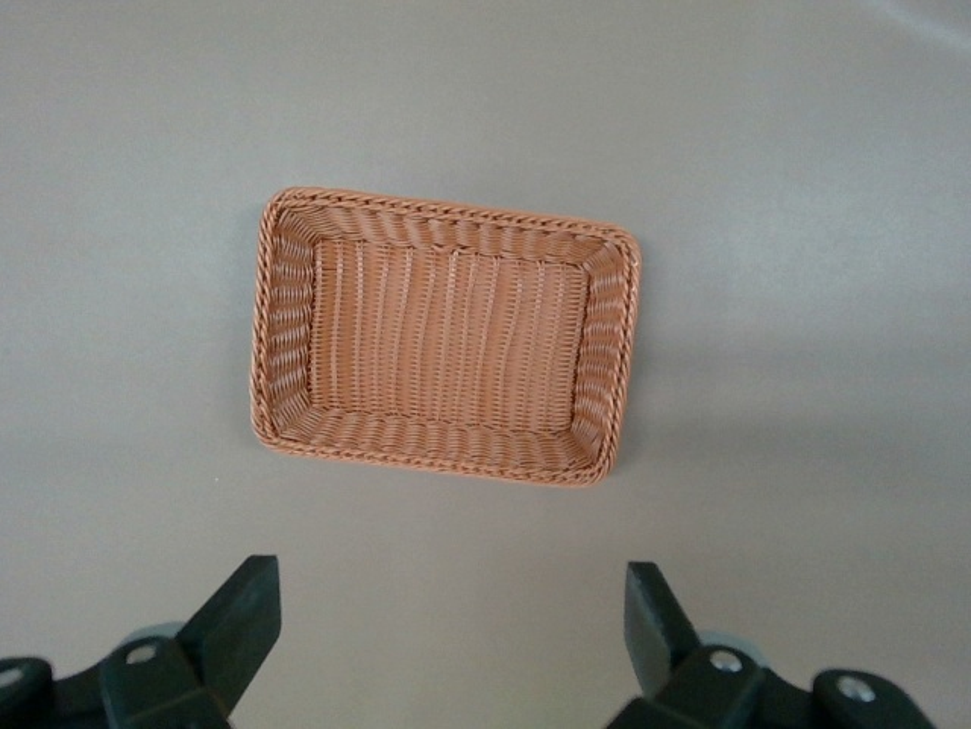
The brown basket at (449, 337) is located 17 inches from the end effector's fingertips.
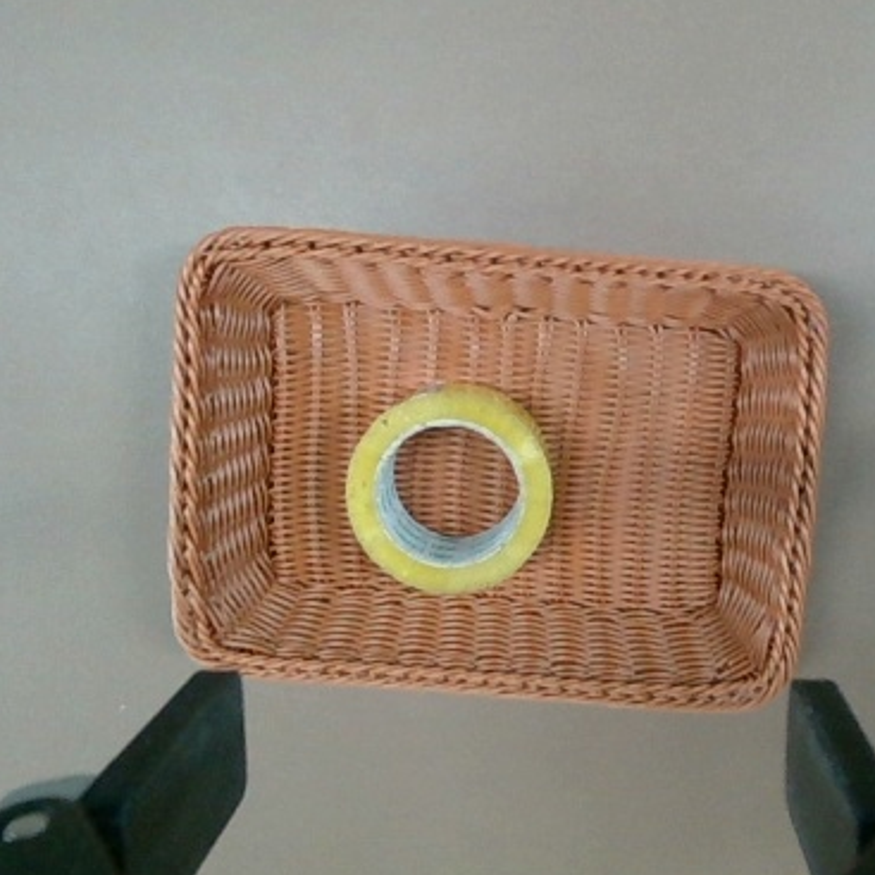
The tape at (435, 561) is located 14 inches from the end effector's fingertips.
